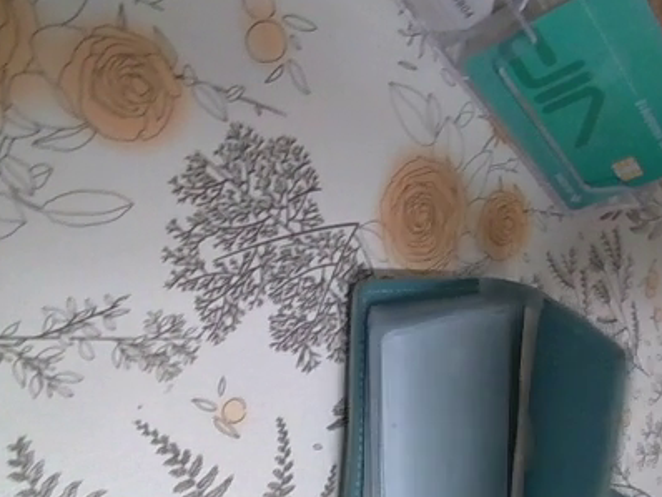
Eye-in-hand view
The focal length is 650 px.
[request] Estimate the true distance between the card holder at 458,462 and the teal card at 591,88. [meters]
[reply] 0.135m
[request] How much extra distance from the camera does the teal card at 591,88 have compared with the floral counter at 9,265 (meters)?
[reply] 0.081m
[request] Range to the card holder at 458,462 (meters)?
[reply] 0.215m
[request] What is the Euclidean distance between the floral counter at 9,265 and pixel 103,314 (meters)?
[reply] 0.024m
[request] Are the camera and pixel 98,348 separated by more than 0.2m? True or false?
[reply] false
